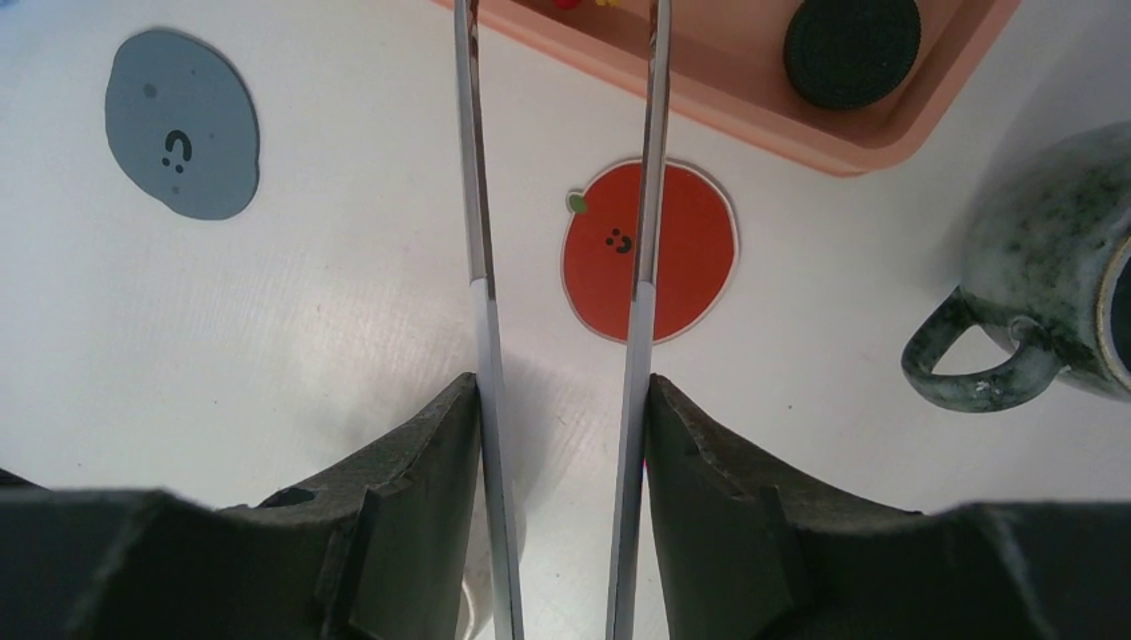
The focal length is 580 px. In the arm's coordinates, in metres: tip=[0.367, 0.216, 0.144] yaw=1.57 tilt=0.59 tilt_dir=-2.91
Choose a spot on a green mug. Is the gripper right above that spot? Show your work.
Green mug: pixel (1042, 292)
Going straight down, the gripper lands at: (608, 269)
Gap right in the image ≈ 0.148 m
Gap up in the image ≈ 0.014 m, after correcting for the viewing angle (in raw pixels, the point is below the landing spot)
Image right, in the arm's axes = (cos(yaw), sin(yaw)) = (cos(1.57), sin(1.57)) = (0.001, 1.000)
Image up, in the arm's axes = (-sin(yaw), cos(yaw)) = (-1.000, 0.001)
Move = gap right * image right + gap up * image up = 0.148 * (0.001, 1.000) + 0.014 * (-1.000, 0.001) = (-0.014, 0.148) m
New position = tip + move = (0.367, 0.216) + (-0.014, 0.148) = (0.353, 0.364) m
Distance to move = sqrt((-0.014)^2 + 0.148^2) = 0.149 m
Lined up (within 0.02 m)? 0.149 >= 0.02, so no
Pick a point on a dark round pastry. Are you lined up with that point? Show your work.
Dark round pastry: pixel (850, 36)
Going straight down, the gripper lands at: (608, 269)
Gap right in the image ≈ 0.089 m
Gap up in the image ≈ 0.096 m
Image right, in the arm's axes = (cos(yaw), sin(yaw)) = (cos(1.57), sin(1.57)) = (0.001, 1.000)
Image up, in the arm's axes = (-sin(yaw), cos(yaw)) = (-1.000, 0.001)
Move = gap right * image right + gap up * image up = 0.089 * (0.001, 1.000) + 0.096 * (-1.000, 0.001) = (-0.096, 0.089) m
New position = tip + move = (0.367, 0.216) + (-0.096, 0.089) = (0.271, 0.305) m
Distance to move = sqrt((-0.096)^2 + 0.089^2) = 0.131 m
Lined up (within 0.02 m)? 0.131 >= 0.02, so no
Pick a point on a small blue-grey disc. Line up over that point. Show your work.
Small blue-grey disc: pixel (182, 130)
Going straight down, the gripper lands at: (608, 269)
Gap right in the image ≈ -0.214 m
Gap up in the image ≈ 0.064 m
Image right, in the arm's axes = (cos(yaw), sin(yaw)) = (cos(1.57), sin(1.57)) = (0.001, 1.000)
Image up, in the arm's axes = (-sin(yaw), cos(yaw)) = (-1.000, 0.001)
Move = gap right * image right + gap up * image up = -0.214 * (0.001, 1.000) + 0.064 * (-1.000, 0.001) = (-0.064, -0.214) m
New position = tip + move = (0.367, 0.216) + (-0.064, -0.214) = (0.303, 0.002) m
Distance to move = sqrt((-0.064)^2 + (-0.214)^2) = 0.223 m
Lined up before moving (within 0.02 m)? 0.223 >= 0.02, so no
